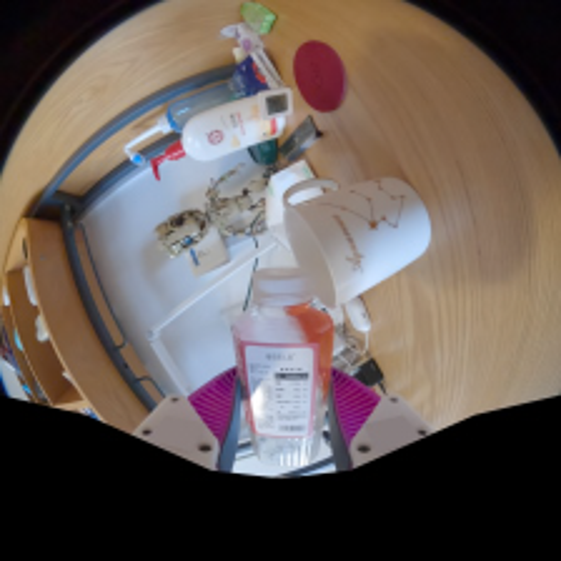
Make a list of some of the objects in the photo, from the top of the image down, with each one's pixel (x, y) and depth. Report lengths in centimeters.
1. white spray bottle: [234, 126], 22.3 cm
2. white box: [296, 174], 24.2 cm
3. white mug: [346, 241], 11.4 cm
4. black power adapter: [369, 374], 34.1 cm

